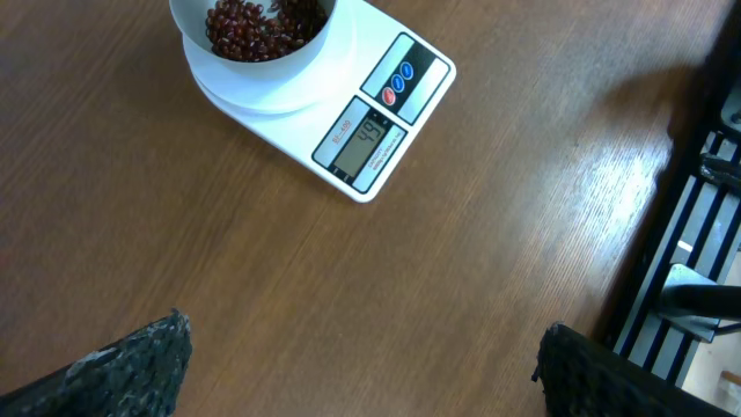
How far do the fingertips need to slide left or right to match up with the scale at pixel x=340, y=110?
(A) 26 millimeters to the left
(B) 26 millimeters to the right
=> (A)
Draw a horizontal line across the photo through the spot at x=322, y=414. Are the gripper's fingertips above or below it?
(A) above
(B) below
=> (A)
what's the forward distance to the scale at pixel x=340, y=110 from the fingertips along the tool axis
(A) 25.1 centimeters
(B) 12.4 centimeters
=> (A)
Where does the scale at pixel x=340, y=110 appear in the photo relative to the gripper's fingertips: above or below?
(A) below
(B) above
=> (B)
